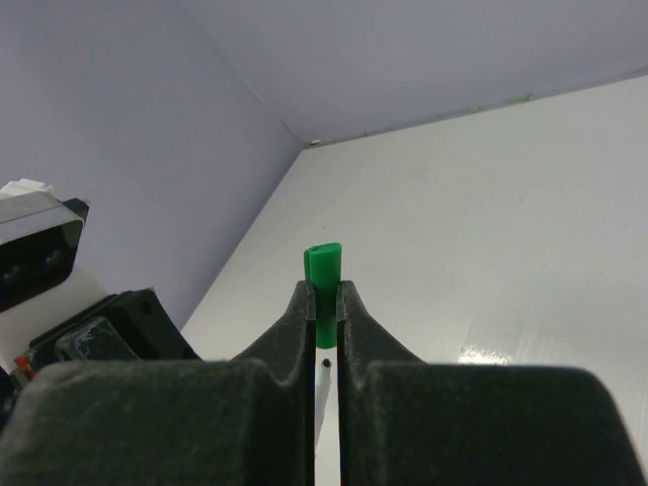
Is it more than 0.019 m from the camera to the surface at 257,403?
Yes.
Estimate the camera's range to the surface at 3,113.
Around 57.9 cm.
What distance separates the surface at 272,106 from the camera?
Estimated at 86.4 cm.
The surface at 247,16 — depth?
68.9 cm from the camera.
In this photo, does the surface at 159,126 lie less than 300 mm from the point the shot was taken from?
No.
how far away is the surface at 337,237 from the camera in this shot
Close to 60.9 cm.
